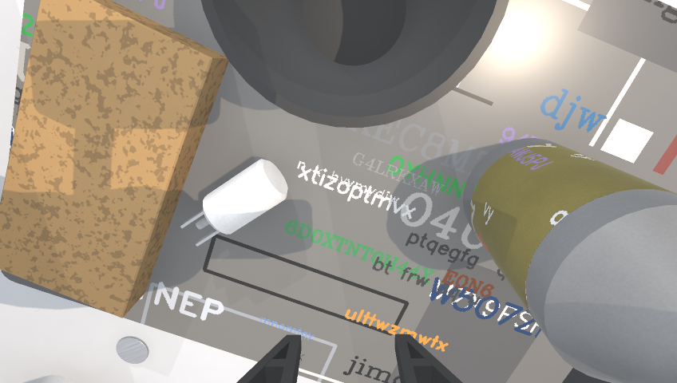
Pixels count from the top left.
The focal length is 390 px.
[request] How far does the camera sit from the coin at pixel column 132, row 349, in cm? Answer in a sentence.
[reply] The coin at pixel column 132, row 349 lies at roughly 26.4cm from the camera.
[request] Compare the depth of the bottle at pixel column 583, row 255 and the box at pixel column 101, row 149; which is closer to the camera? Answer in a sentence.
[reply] Weighing the bottle at pixel column 583, row 255 against the box at pixel column 101, row 149 for camera distance, the nearer is the bottle.
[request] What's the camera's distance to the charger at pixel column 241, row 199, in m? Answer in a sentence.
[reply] Relative to the camera, the charger at pixel column 241, row 199 sits at a depth of 0.197m.
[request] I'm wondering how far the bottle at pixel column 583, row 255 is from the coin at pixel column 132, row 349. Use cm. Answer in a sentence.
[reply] Between the coin at pixel column 132, row 349 and the bottle at pixel column 583, row 255, the distance is 27.2cm.
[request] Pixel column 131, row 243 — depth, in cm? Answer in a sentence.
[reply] Pixel column 131, row 243 is at a depth of 20.8cm.
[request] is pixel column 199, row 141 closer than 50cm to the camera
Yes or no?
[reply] yes
